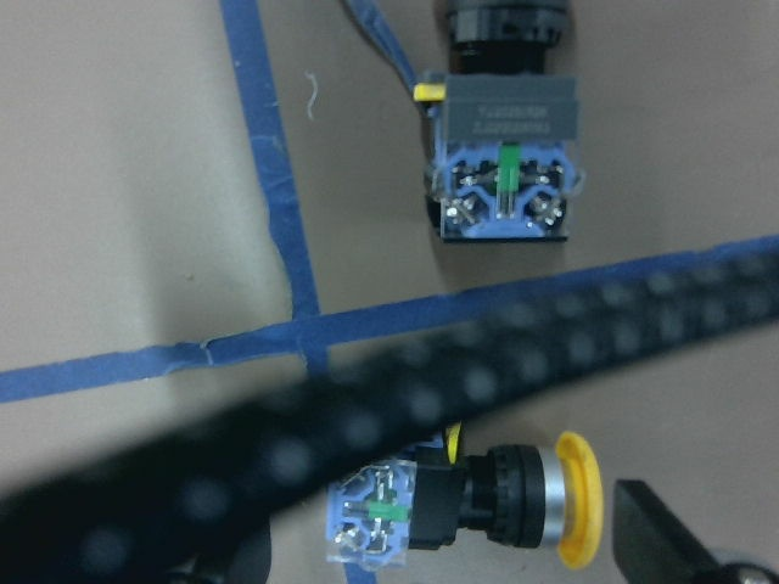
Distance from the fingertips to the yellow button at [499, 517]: 1.9 cm.
